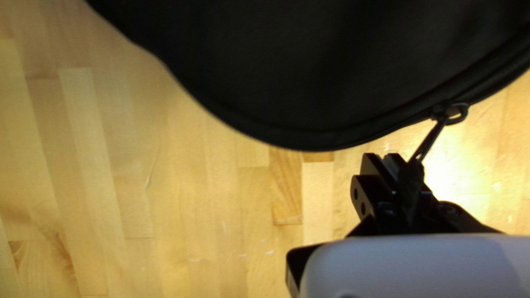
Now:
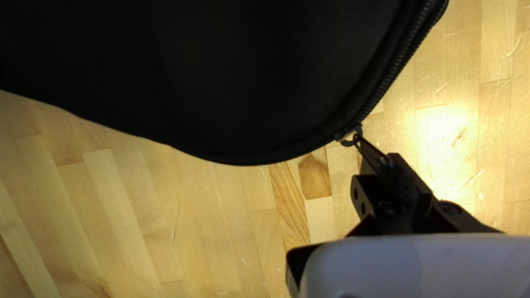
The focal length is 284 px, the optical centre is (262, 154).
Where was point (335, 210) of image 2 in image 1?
[335, 179]
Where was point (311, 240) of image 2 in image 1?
[304, 211]
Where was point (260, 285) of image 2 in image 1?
[237, 256]
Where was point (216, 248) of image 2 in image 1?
[194, 205]
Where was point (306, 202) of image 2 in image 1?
[304, 165]
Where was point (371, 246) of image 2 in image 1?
on the gripper
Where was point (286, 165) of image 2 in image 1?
hidden
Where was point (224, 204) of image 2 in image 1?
[211, 154]
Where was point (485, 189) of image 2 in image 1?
[503, 179]
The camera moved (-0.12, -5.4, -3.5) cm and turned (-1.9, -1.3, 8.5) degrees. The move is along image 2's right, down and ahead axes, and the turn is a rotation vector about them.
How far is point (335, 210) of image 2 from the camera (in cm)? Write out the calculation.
Same point in image 1: (335, 179)
Lens distortion: small
Without the rotation = (335, 179) rotated by (1.9, 1.3, -8.5) degrees = (344, 158)
Disparity in y = 158 - 210 = -52 px
Pixels from centre = 158 - 154 = 4 px
Depth = (focal length × move down - pixels from centre × move ahead) / disparity = (284 × (-5.4) - 4 × (-3.5)) / (-52) = (-1533.6 - (-14)) / (-52) = -1519.6 / (-52) = 29.2 cm
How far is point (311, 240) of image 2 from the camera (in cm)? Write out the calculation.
Same point in image 1: (304, 211)
Lens distortion: small
Without the rotation = (304, 211) rotated by (1.9, 1.3, -8.5) degrees = (318, 194)
Disparity in y = 194 - 240 = -46 px
Pixels from centre = 194 - 154 = 40 px
Depth = (focal length × move down - pixels from centre × move ahead) / disparity = (284 × (-5.4) - 40 × (-3.5)) / (-46) = (-1533.6 - (-140)) / (-46) = -1393.6 / (-46) = 30.3 cm
